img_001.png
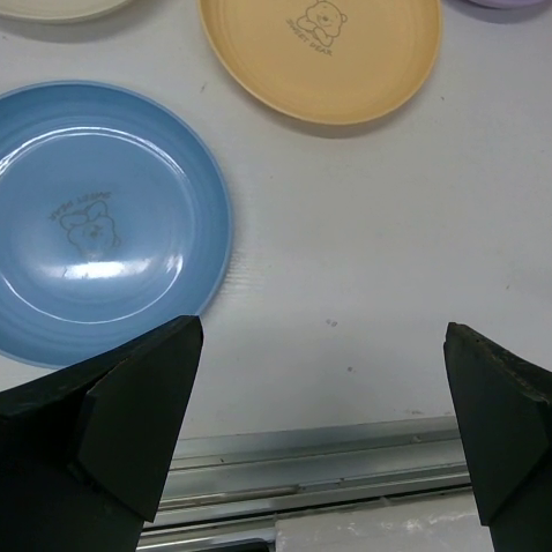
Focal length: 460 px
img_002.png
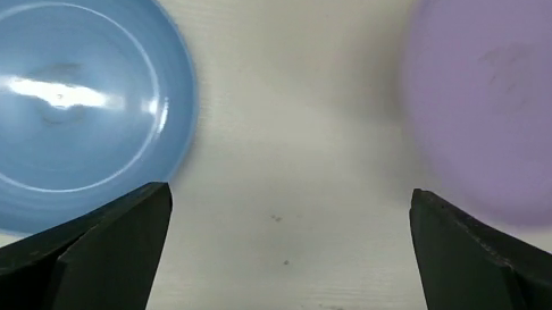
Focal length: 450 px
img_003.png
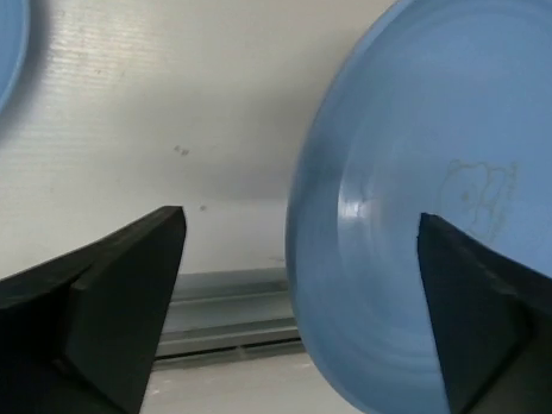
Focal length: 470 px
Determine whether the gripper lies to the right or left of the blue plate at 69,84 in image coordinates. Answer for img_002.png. right
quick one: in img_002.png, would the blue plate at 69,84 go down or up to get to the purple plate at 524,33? up
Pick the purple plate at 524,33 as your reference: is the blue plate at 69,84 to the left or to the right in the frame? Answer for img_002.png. left
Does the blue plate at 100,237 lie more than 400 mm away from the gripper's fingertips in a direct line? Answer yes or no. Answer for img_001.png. no
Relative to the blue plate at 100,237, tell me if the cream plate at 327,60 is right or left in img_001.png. right
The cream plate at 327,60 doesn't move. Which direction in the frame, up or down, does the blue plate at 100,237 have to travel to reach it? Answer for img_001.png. up
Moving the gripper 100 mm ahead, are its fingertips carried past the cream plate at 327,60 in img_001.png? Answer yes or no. no
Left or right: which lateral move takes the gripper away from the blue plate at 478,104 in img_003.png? left
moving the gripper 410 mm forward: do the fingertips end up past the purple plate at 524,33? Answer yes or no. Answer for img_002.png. yes
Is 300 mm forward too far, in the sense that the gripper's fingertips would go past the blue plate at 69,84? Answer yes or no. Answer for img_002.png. yes
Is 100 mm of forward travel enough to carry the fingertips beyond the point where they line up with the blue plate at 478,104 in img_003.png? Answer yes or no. yes
